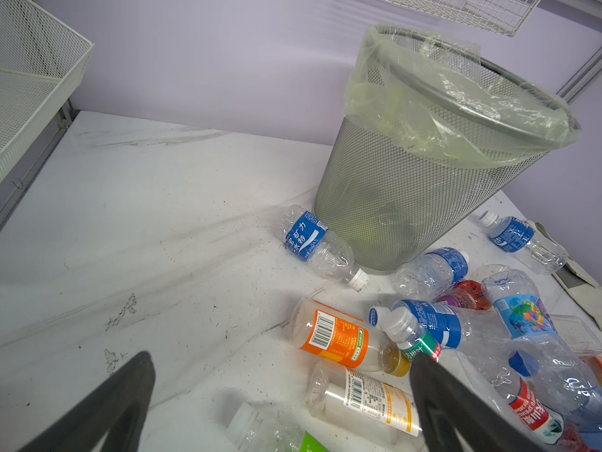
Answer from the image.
With y measured upward from the image's bottom edge, is the y of the blue-label bottle located at x=303, y=234 less than the y of the red-label bottle located at x=530, y=409?
No

Which of the red-label bottle located at x=530, y=409 or the blue-label bottle located at x=303, y=234 could be slid right, as the camera sees it, without getting any closer to the other?
The red-label bottle

Reading the photo row by row from the top, which of the red-label bottle located at x=530, y=409 or the blue-label bottle located at x=303, y=234 would you reach first?
The blue-label bottle

Moving a pointer rightward across the image, is the red-label bottle located at x=530, y=409 reached after the blue-label bottle located at x=303, y=234?
Yes

